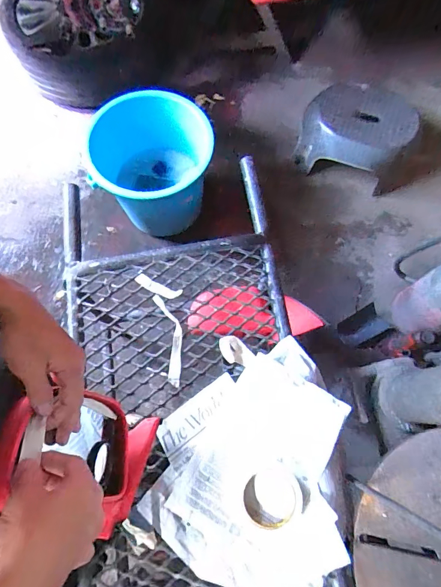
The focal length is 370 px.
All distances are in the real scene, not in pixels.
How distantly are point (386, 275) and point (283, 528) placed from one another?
36.67 inches

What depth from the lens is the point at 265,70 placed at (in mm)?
1576

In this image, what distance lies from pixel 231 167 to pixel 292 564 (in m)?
1.293

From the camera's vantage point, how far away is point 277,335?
26.63 inches

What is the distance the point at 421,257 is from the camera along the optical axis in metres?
1.186

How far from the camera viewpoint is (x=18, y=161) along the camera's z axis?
5.010 ft

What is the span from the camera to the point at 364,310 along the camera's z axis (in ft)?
3.907

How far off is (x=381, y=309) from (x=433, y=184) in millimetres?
631

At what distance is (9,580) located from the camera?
22.0 centimetres

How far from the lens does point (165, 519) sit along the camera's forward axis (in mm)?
568

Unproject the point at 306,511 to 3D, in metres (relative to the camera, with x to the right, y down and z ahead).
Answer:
(0.134, 0.339, 0.576)

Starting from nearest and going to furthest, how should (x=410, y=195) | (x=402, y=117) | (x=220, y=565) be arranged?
(x=220, y=565)
(x=402, y=117)
(x=410, y=195)

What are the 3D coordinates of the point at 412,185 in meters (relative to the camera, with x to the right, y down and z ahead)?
(0.746, -0.421, 1.444)

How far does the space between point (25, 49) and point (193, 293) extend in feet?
4.308

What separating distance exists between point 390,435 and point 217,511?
362 mm

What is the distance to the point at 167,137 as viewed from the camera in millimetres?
1165

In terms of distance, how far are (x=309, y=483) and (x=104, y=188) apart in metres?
0.843

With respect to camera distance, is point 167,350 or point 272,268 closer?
point 167,350

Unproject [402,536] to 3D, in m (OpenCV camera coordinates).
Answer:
(0.284, 0.378, 0.578)

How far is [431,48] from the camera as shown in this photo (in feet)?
5.047

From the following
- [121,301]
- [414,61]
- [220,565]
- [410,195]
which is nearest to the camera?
[220,565]
